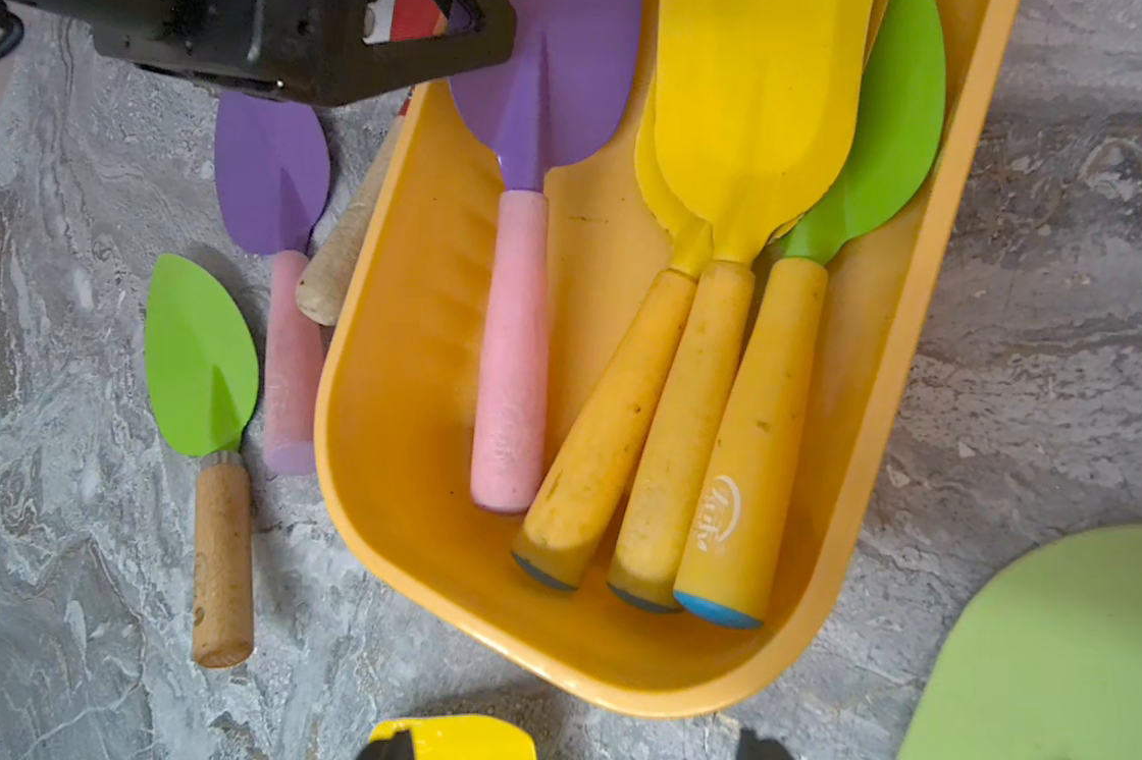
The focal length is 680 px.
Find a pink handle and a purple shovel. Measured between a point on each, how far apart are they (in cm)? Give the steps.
Pink handle: at (511, 399), depth ≈ 23.3 cm
Purple shovel: at (546, 102), depth ≈ 23.7 cm
Gap across the image ≈ 9.7 cm
Depth gap = 23.7 - 23.3 = 0.4 cm
Distance = sqrt(gap across the image^2 + depth gap^2) = sqrt(9.7^2 + 0.4^2) = 9.7 cm
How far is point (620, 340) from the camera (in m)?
0.251
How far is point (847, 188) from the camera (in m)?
0.212
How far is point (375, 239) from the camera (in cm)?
22.6
